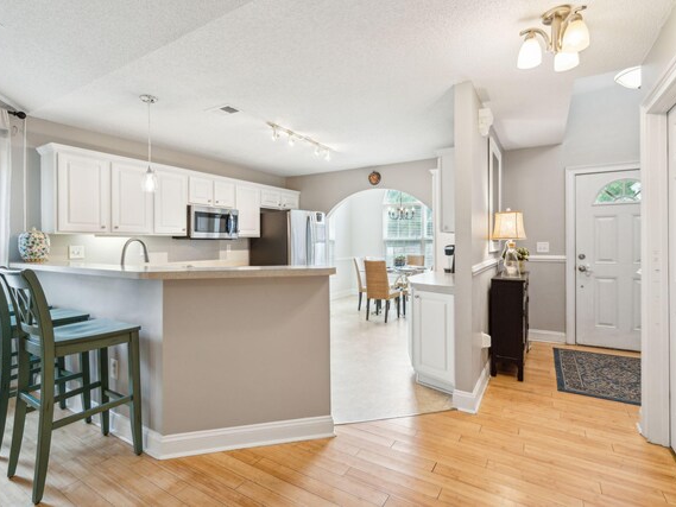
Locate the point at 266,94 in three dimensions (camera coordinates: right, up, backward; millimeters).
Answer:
(-545, 1210, -2819)

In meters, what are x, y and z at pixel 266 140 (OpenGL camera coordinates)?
(-0.78, 1.23, -4.04)

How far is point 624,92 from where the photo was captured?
412cm

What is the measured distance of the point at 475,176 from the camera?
2778mm

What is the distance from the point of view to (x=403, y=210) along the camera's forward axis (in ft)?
26.9

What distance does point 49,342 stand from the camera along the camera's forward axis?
5.65 feet

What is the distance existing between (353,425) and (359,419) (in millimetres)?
92

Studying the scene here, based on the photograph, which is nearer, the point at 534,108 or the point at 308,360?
the point at 308,360

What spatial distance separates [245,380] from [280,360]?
23 centimetres

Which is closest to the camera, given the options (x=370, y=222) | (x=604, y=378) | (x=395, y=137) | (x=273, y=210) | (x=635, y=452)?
(x=635, y=452)

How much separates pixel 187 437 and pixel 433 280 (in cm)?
207

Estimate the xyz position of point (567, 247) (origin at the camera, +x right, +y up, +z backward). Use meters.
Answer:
(2.65, 0.07, -4.38)

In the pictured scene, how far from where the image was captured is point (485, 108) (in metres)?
2.90

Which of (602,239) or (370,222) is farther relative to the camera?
(370,222)

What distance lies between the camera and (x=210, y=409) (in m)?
2.06

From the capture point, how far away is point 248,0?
5.74ft

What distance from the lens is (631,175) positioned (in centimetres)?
408

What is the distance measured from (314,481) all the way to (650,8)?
2.86m

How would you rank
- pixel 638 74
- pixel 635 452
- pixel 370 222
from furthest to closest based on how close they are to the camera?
pixel 370 222
pixel 638 74
pixel 635 452

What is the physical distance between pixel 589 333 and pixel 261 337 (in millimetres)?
3951

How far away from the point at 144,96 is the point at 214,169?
2.11 metres

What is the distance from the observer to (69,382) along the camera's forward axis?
266cm

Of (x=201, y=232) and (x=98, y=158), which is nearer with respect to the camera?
(x=98, y=158)
